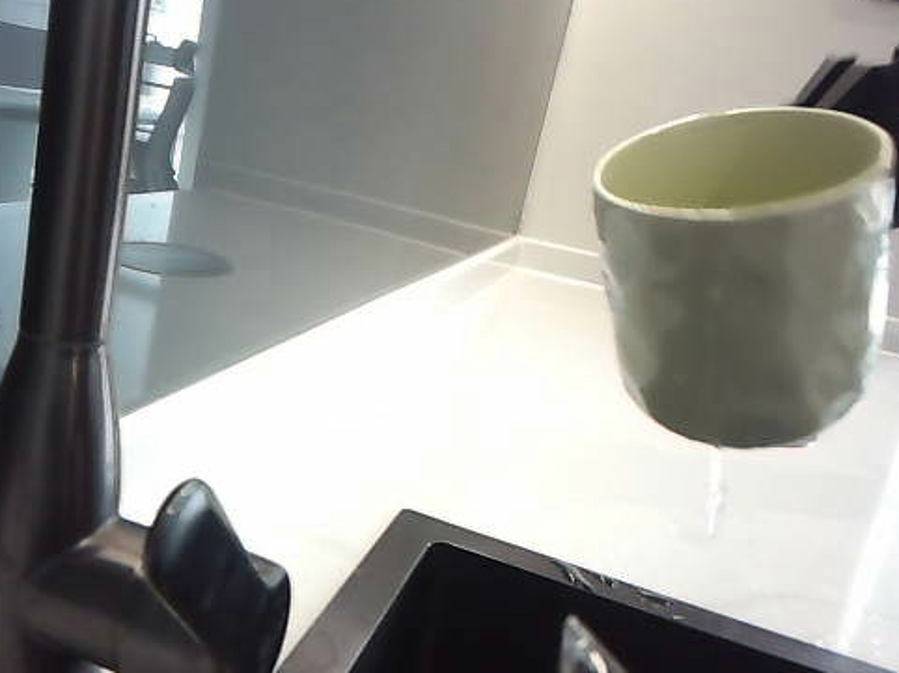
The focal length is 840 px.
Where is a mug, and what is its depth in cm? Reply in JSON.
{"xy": [750, 276], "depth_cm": 26.4}
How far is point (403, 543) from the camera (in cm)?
43.6
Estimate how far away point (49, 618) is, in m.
0.23
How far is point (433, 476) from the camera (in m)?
0.53
